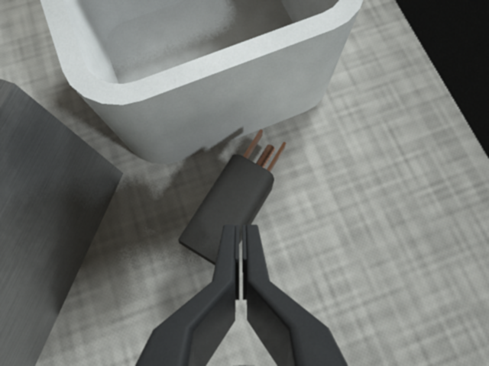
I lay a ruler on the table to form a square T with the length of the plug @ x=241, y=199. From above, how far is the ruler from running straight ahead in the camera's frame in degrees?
About 59 deg.
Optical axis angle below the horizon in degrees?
About 75 deg.
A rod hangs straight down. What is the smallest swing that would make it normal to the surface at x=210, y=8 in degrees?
About 0 deg.
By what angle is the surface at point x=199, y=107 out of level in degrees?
About 90 deg.
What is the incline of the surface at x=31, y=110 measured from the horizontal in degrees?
About 90 deg.
